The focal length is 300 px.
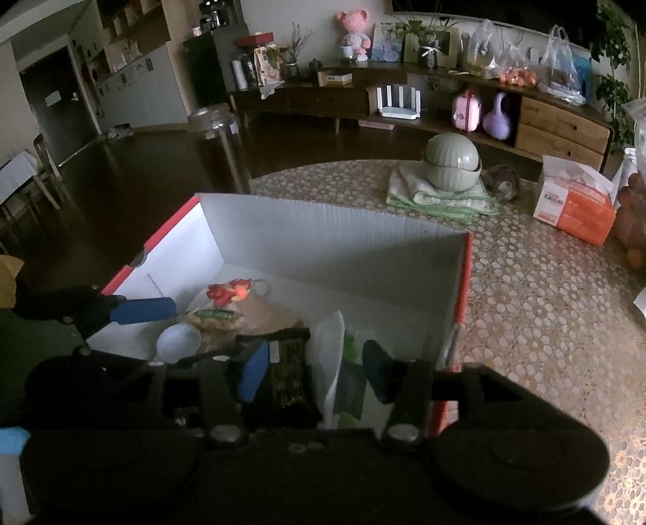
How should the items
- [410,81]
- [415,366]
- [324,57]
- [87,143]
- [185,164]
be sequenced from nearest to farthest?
[415,366]
[410,81]
[324,57]
[185,164]
[87,143]

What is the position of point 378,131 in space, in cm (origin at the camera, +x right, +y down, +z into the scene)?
(39.6, -93.3, 176.7)

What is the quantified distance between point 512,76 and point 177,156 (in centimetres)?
241.4

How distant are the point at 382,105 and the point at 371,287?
5.471 feet

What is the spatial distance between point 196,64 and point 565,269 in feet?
8.888

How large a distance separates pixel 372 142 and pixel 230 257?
159.0 cm

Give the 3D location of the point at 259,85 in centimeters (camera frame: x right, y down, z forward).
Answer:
(-41.9, -137.7, 183.7)

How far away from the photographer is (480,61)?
1.013 metres

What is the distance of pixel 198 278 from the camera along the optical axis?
33.4 cm

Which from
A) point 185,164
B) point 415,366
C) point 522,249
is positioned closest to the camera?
point 415,366

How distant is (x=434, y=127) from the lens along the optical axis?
141.8 centimetres

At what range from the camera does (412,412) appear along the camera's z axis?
0.063m

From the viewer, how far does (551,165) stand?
32.0 centimetres

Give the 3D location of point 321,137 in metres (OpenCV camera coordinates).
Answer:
(0.030, -0.901, 1.813)

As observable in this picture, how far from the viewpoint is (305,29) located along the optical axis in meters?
1.600

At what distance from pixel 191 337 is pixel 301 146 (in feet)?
5.741

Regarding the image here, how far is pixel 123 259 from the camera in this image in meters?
1.368

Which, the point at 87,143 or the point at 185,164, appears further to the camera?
the point at 87,143

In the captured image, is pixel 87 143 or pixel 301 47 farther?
pixel 87 143

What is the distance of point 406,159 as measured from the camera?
4.883ft

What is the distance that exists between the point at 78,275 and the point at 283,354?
5.852 feet

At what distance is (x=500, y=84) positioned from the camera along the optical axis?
102.7 centimetres

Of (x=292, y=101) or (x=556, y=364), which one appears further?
(x=292, y=101)
